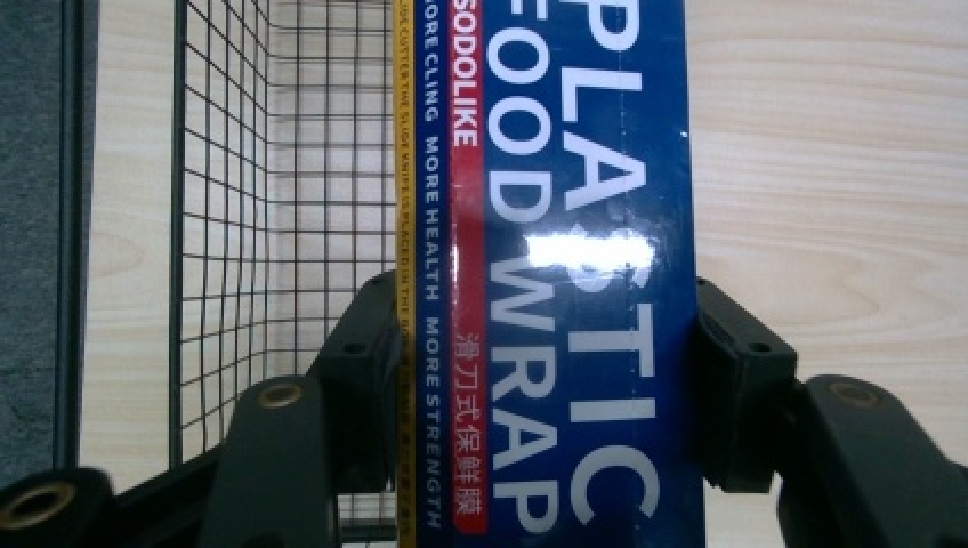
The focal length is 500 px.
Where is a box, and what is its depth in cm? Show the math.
Pixel: (546, 266)
Edges: (399, 274), (693, 272)
Size in the image = sqrt((693 - 399)**2 + (274 - 272)**2) = 294 px
Physical size ~ 5.1 cm
Distance = focal length * physical size / size in the image = 500 * 5.1 / 294 = 8.7 cm
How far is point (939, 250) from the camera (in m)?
0.248
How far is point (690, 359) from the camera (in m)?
0.084
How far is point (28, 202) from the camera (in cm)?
79.9
